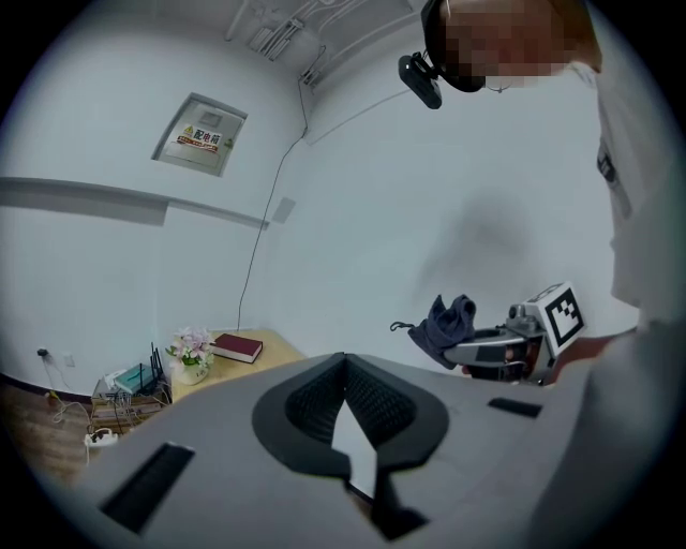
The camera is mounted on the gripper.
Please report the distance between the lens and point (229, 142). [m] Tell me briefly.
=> The z-distance from the camera to point (229, 142) is 0.784 m.
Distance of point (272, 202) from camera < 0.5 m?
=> no
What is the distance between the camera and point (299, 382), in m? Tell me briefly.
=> The z-distance from the camera to point (299, 382) is 0.067 m.
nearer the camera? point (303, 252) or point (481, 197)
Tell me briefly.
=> Out of point (303, 252) and point (481, 197), closest to the camera is point (481, 197).
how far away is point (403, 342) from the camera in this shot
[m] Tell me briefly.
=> The camera sees point (403, 342) at a depth of 0.483 m.
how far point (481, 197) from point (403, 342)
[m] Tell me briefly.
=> distance from point (481, 197) to point (403, 342) is roughly 0.500 m
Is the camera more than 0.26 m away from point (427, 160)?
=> yes
